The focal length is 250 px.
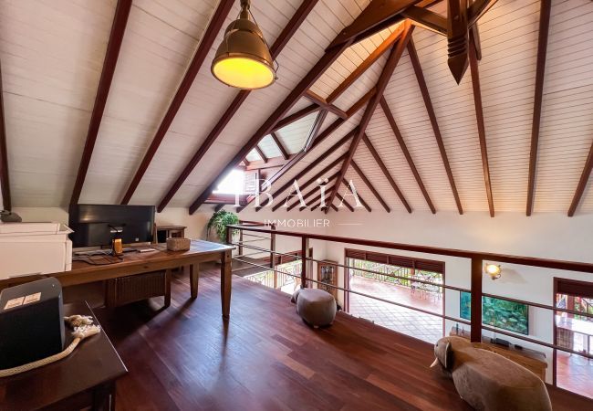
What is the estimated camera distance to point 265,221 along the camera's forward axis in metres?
6.92

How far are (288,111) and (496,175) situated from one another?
14.0 feet

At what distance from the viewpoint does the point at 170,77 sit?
102 inches

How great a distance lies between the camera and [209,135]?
3.44m

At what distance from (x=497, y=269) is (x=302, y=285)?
17.6ft

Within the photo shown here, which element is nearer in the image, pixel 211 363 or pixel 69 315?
pixel 69 315

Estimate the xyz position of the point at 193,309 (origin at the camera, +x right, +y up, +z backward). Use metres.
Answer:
(-1.17, -1.18, -2.86)

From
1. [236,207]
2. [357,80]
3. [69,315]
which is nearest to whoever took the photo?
[69,315]

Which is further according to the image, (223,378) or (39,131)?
(39,131)

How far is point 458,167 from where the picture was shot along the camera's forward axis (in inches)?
200

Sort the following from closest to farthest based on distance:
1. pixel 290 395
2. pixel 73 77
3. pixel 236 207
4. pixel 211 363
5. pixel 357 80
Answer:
1. pixel 290 395
2. pixel 211 363
3. pixel 73 77
4. pixel 357 80
5. pixel 236 207

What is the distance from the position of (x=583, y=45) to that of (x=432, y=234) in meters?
4.99

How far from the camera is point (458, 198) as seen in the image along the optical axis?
234 inches

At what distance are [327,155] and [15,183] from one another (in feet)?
15.4

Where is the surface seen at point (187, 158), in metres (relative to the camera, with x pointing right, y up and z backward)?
(-1.62, 0.70, -3.74)

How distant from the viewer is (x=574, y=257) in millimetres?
5270

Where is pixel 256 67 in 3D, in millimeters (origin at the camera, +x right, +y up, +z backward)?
(-259, 903, -1643)

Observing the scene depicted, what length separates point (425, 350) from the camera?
2.08m

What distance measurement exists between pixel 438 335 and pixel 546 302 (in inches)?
93.8

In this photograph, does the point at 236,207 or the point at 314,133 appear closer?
the point at 314,133

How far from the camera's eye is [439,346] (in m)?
1.75

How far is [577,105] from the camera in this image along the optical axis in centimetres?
342

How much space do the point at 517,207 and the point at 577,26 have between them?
4.02 m
